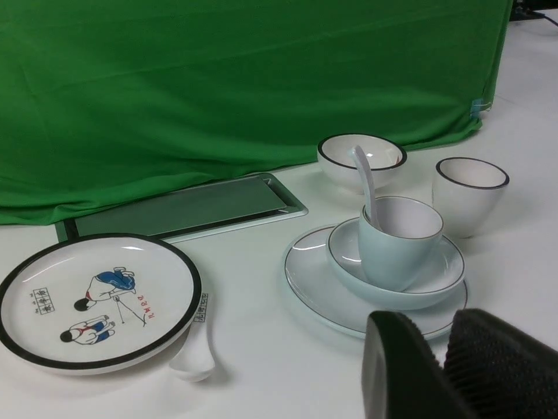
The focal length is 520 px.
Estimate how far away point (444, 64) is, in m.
0.800
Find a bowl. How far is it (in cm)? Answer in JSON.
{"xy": [385, 153], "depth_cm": 71.0}
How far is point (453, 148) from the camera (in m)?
0.836
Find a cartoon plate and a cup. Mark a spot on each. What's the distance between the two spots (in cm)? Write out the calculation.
Cartoon plate: at (95, 304), depth ≈ 50.2 cm
Cup: at (470, 181), depth ≈ 61.2 cm
Gap in the image plane ≈ 42.6 cm
Depth gap = 61.2 - 50.2 = 11.0 cm
Straight-line distance = √(gap in the image plane² + depth gap²) = √(42.6² + 11.0²) = 44.0 cm
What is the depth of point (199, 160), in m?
0.704
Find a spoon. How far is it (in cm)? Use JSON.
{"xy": [191, 364], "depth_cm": 44.3}
